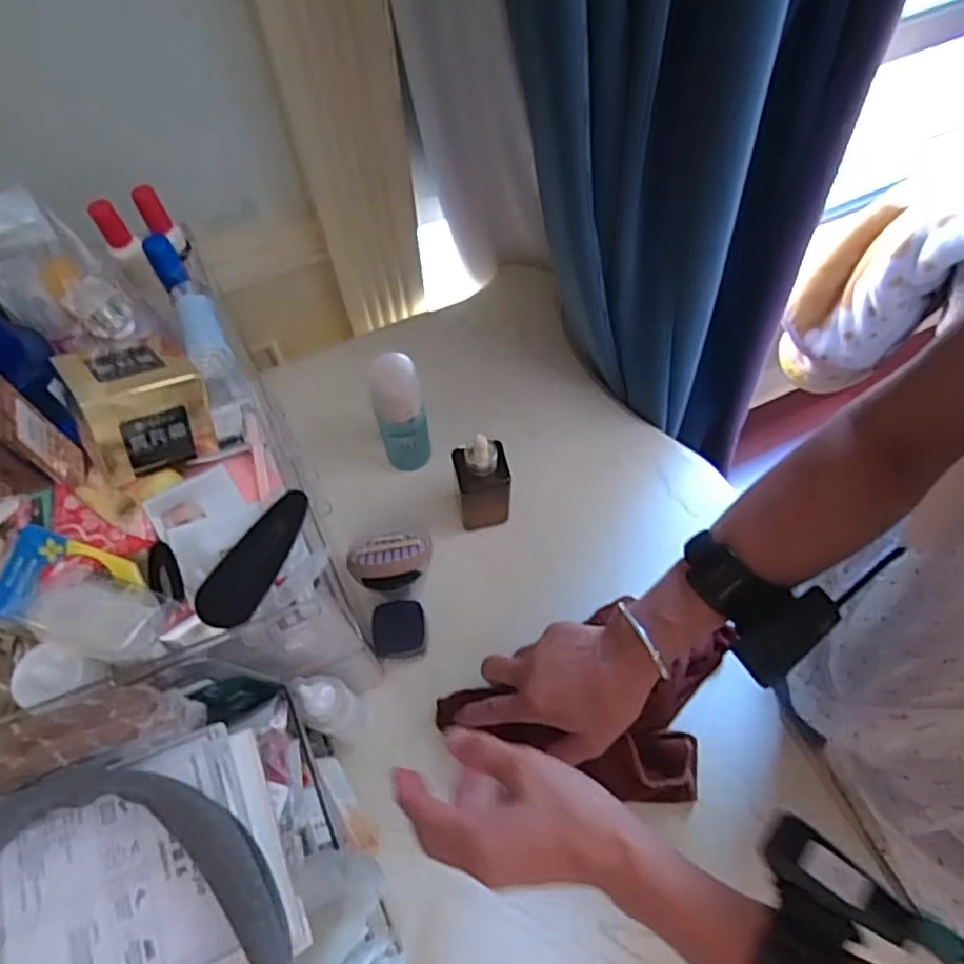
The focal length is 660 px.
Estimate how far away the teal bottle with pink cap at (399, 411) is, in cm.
60.7
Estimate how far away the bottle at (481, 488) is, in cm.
59.3
